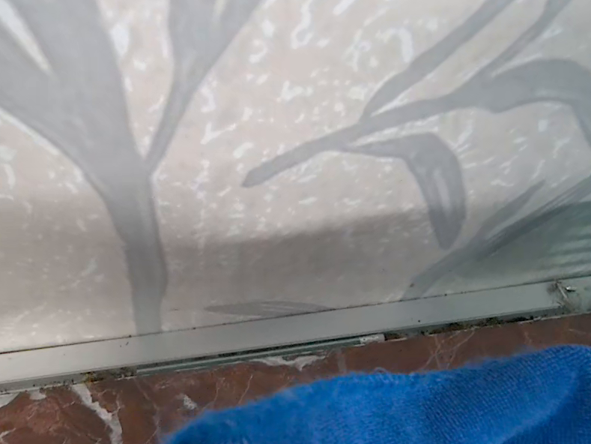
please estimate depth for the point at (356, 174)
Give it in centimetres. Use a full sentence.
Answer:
Along the camera's viewing axis, the point at (356, 174) is 29.7 centimetres out.
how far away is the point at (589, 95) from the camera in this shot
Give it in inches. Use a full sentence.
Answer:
The range from the camera to the point at (589, 95) is 12.0 inches.
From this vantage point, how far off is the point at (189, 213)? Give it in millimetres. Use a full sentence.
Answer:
The depth of the point at (189, 213) is 279 millimetres.
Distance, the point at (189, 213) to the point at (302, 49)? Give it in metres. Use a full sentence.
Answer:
The distance of the point at (189, 213) from the point at (302, 49) is about 0.101 metres.
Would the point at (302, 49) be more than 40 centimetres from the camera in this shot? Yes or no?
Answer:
No
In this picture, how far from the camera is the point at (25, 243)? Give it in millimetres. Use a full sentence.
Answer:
The point at (25, 243) lies at roughly 254 millimetres from the camera.
